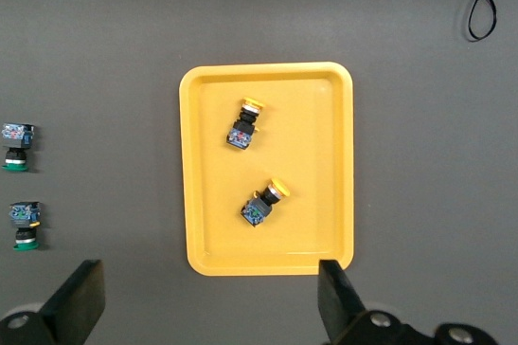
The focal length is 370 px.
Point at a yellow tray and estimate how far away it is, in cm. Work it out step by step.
Location: (302, 146)
Edges: (265, 65), (270, 274)
Span in the image = sqrt((270 - 265)^2 + (274 - 65)^2) = 209 px
Actual span: about 33.3 cm
Distance from the camera = focal length * actual span / span in the image = 370 * 33.3 / 209 = 59.0 cm
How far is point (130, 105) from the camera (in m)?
0.604
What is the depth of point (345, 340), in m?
0.094
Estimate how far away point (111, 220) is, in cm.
62.4
